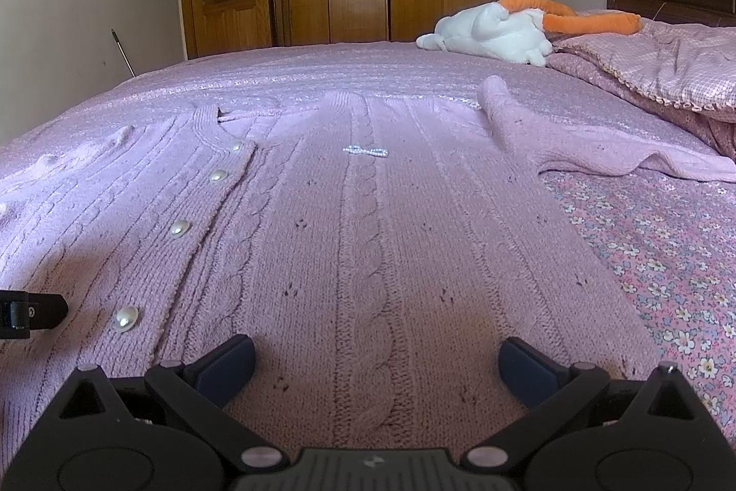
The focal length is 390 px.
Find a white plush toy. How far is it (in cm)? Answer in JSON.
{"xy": [489, 33], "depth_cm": 86.9}
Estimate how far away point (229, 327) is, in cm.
14.0
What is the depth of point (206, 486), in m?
0.046
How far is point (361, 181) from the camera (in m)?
0.243
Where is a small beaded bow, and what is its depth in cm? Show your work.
Location: (361, 151)
Edge pixels: (344, 148), (388, 154)
Apparent size = √((388 - 344)² + (154 - 148)²) = 44 px
True size ≈ 3.5 cm
Depth = focal length · true size / apparent size = 390 · 3.5 / 44 = 31.0 cm
